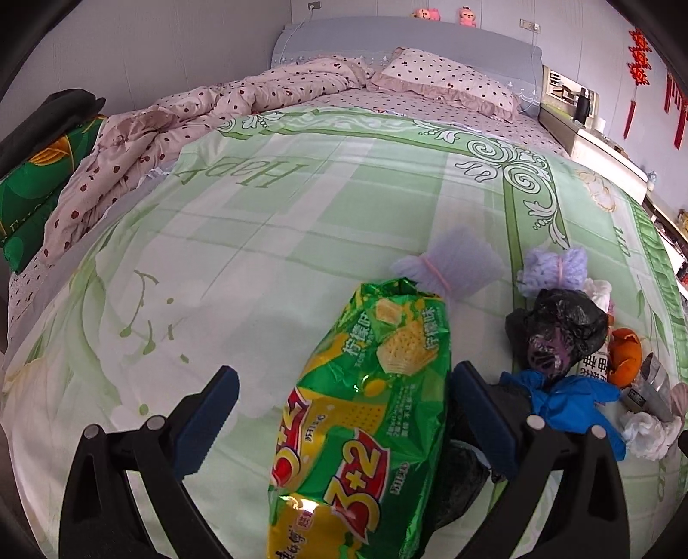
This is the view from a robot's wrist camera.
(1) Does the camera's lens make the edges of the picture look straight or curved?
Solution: The wide-angle lens makes the scene look curved, with dark rounded corners.
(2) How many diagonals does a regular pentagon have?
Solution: A regular pentagon has five diagonals.
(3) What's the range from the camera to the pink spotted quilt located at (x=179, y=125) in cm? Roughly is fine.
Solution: The z-distance from the camera to the pink spotted quilt located at (x=179, y=125) is 61 cm.
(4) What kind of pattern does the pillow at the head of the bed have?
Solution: Dark spots on pale pink
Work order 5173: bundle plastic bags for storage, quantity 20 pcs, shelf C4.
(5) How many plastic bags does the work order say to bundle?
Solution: The work order says to bundle 20 pcs.
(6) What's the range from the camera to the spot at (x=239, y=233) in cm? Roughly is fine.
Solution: The spot at (x=239, y=233) sits 27 cm from the camera.
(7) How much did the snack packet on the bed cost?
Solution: The photo doesn't show what was paid for it, so I can't tell.
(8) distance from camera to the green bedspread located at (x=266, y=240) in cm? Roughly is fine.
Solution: The green bedspread located at (x=266, y=240) lies at roughly 26 cm from the camera.
